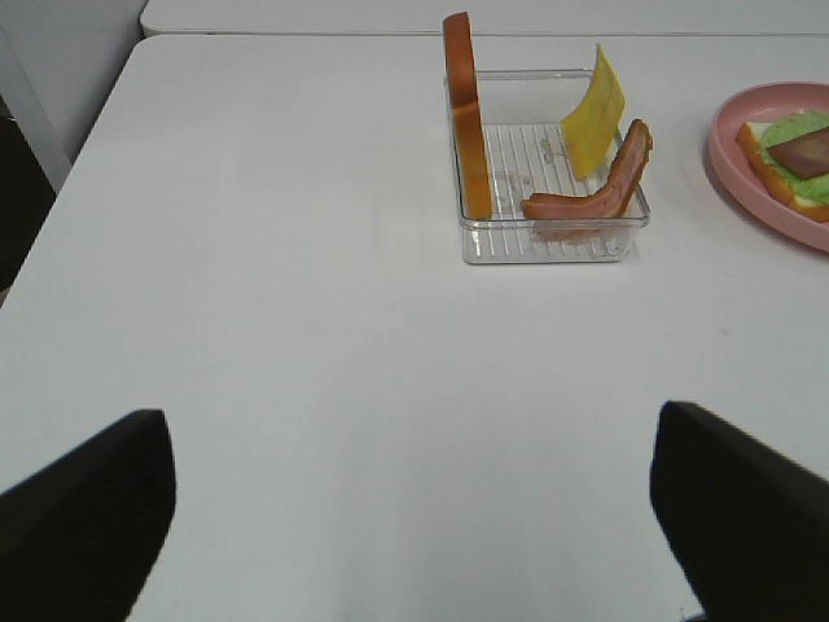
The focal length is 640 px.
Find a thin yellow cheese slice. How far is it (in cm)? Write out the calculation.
Pixel: (588, 128)
Edge pixels: (571, 165), (615, 71)
Apparent span = √((615 − 571)² + (165 − 71)²) = 104 px
Actual span ≈ 8.4 cm
Depth = focal length × actual span ÷ apparent span = 640 × 8.4 ÷ 104 = 51.7 cm
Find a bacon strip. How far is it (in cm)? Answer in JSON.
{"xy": [609, 204], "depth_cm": 49.7}
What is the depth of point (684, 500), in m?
0.11
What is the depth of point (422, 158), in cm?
56.4
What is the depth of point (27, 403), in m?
0.40
